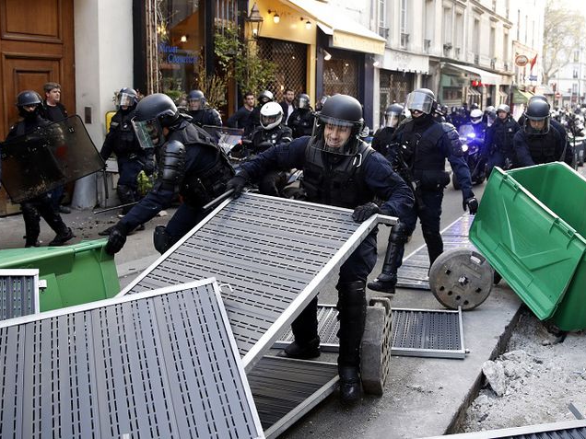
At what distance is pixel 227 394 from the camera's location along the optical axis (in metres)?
2.64

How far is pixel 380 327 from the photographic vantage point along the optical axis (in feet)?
13.5

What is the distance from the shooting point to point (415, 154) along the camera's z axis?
6.61m

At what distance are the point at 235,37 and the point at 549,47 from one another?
64709 mm

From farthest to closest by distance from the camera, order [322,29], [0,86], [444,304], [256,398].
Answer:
1. [322,29]
2. [0,86]
3. [444,304]
4. [256,398]

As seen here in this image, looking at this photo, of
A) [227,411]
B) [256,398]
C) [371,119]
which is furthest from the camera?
[371,119]

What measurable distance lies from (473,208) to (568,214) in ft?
3.74

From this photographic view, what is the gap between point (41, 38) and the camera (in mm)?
9815

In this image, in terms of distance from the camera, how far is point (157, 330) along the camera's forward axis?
2.89 metres

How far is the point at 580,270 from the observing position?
5223mm

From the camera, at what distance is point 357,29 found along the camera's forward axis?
18.1 meters

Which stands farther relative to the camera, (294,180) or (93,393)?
(294,180)

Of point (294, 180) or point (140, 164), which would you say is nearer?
point (294, 180)

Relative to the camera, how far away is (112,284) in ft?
15.6

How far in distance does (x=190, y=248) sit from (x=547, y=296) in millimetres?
2839

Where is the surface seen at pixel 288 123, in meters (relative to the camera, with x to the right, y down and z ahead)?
(-0.06, -1.45, 11.78)

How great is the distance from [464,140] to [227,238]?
1182 centimetres

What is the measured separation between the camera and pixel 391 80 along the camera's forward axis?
973 inches

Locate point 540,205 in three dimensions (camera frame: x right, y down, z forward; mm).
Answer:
(1819, -102, 5741)

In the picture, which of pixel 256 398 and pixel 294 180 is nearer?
pixel 256 398

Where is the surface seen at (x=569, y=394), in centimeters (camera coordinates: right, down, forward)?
(165, 104, 465)

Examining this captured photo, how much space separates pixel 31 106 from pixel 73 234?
1.47 m

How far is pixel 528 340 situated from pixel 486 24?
1360 inches
